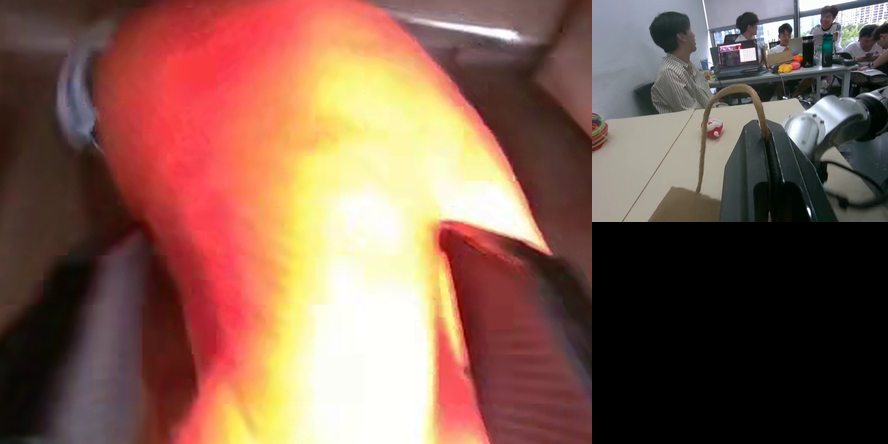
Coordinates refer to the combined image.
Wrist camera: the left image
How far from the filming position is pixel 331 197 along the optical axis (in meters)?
0.09

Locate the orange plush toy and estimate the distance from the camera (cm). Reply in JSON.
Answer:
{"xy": [297, 258], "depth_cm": 8.9}

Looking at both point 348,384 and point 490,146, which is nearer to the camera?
point 348,384

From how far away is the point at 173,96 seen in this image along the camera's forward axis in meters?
0.11

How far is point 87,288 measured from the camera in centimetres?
7.7

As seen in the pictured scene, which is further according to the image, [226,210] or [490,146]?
[490,146]

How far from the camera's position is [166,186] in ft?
0.33

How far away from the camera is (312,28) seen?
0.11 meters

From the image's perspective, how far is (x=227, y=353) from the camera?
88 millimetres

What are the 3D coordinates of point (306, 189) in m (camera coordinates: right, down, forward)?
(0.002, -0.005, 0.092)

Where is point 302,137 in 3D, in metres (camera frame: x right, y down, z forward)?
(0.001, -0.014, 0.097)

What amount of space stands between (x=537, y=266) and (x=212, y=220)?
0.05 metres

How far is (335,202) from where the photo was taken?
0.304 ft

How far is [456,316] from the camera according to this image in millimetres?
103

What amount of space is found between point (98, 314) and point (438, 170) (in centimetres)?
6.5

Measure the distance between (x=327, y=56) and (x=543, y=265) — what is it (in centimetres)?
5.1

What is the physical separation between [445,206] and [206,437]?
0.06 meters
